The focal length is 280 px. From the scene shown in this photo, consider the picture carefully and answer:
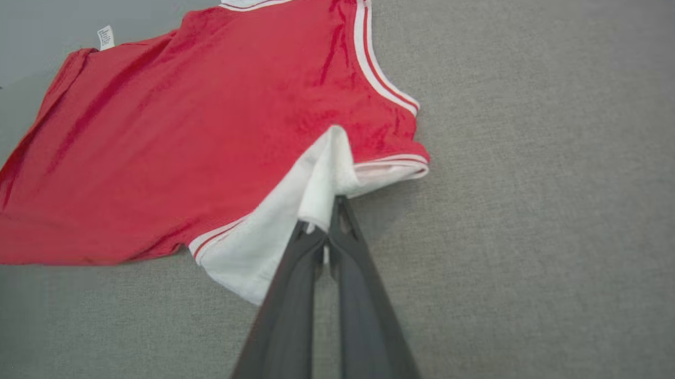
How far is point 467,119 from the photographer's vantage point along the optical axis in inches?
7.94

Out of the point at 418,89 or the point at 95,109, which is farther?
the point at 95,109

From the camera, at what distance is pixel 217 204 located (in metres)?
0.21

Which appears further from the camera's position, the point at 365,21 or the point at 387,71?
the point at 365,21

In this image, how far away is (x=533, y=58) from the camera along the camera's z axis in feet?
0.69

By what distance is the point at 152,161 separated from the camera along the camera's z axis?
24.4 cm

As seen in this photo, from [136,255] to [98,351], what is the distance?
0.08 metres

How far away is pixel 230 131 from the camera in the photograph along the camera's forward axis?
0.24m

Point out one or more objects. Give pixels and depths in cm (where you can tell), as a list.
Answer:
- garment (196, 129): 24.7 cm
- sleeve cloth (314, 196)

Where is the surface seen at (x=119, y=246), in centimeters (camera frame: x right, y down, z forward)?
(-18.1, 4.8, 22.0)

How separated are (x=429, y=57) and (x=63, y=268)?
1.218ft

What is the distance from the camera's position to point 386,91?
22.1 cm

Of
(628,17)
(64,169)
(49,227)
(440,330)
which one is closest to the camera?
(440,330)

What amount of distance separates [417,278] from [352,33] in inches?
8.67

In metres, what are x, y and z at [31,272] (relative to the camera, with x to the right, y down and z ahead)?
(-0.290, 0.079, 0.240)

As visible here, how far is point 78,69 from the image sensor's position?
12.50 inches

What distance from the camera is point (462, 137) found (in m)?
0.20

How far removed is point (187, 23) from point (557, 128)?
0.38m
